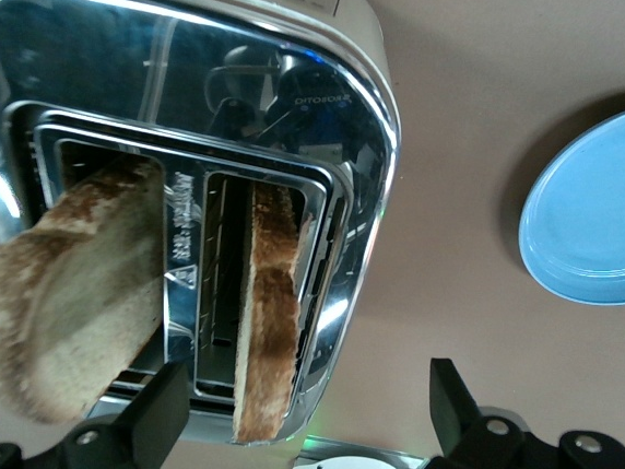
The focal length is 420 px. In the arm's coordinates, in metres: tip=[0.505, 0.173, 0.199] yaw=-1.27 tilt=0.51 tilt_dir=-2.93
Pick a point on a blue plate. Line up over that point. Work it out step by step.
Blue plate: at (602, 217)
Spot straight below the gripper: (317, 315)
Offset right in the picture ~ 0.229 m
Offset up in the picture ~ -0.069 m (measured parallel to the ground, though from here the point appears above the landing spot)
Picture right, in the arm's axes = (cos(yaw), sin(yaw)) = (cos(-1.27), sin(-1.27)) = (0.296, -0.955)
Picture up, in the arm's axes = (-sin(yaw), cos(yaw)) = (0.955, 0.296)
Move = offset right * picture right + offset up * picture up = 0.229 * (0.296, -0.955) + (-0.069) * (0.955, 0.296) = (0.002, -0.239) m
Target = tip + move = (0.505, 0.173) + (0.002, -0.239) = (0.507, -0.066) m
Distance to move = sqrt(0.002**2 + (-0.239)**2) = 0.239 m
Lined up before the move (within 0.02 m)? 0.239 >= 0.02, so no
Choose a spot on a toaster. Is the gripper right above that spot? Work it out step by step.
Toaster: at (231, 67)
Spot straight below the gripper: (317, 315)
Offset right in the picture ~ -0.021 m
Offset up in the picture ~ 0.109 m
Picture right, in the arm's axes = (cos(yaw), sin(yaw)) = (cos(-1.27), sin(-1.27)) = (0.296, -0.955)
Picture up, in the arm's axes = (-sin(yaw), cos(yaw)) = (0.955, 0.296)
Move = offset right * picture right + offset up * picture up = -0.021 * (0.296, -0.955) + 0.109 * (0.955, 0.296) = (0.098, 0.052) m
Target = tip + move = (0.505, 0.173) + (0.098, 0.052) = (0.603, 0.225) m
Distance to move = sqrt(0.098**2 + 0.052**2) = 0.111 m
Lined up (within 0.02 m)? 0.111 >= 0.02, so no
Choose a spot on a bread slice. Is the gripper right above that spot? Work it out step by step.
Bread slice: at (73, 288)
Spot straight below the gripper: (317, 315)
Offset right in the picture ~ -0.083 m
Offset up in the picture ~ 0.040 m
Picture right, in the arm's axes = (cos(yaw), sin(yaw)) = (cos(-1.27), sin(-1.27)) = (0.296, -0.955)
Picture up, in the arm's axes = (-sin(yaw), cos(yaw)) = (0.955, 0.296)
Move = offset right * picture right + offset up * picture up = -0.083 * (0.296, -0.955) + 0.040 * (0.955, 0.296) = (0.014, 0.091) m
Target = tip + move = (0.505, 0.173) + (0.014, 0.091) = (0.519, 0.264) m
Distance to move = sqrt(0.014**2 + 0.091**2) = 0.092 m
Lined up (within 0.02 m)? 0.092 >= 0.02, so no
